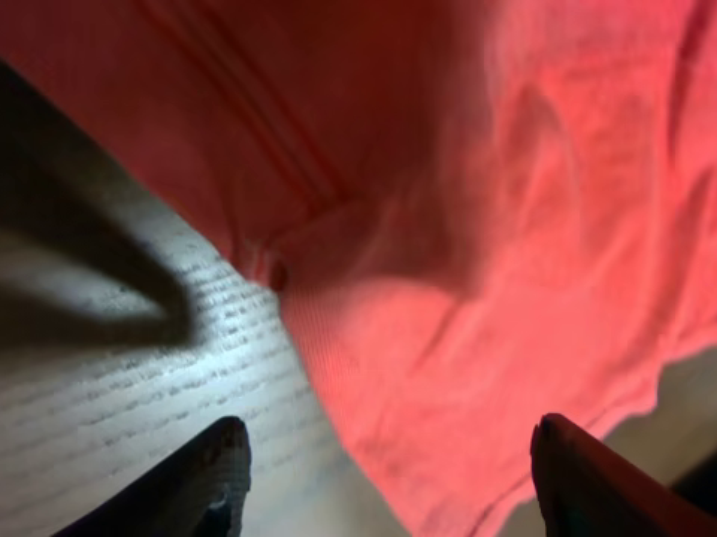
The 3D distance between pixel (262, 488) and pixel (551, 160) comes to 12.2 centimetres.
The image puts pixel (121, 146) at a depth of 8.7 centimetres.
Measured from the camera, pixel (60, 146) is 8.3 centimetres away.
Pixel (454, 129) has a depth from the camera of 11.0 centimetres.
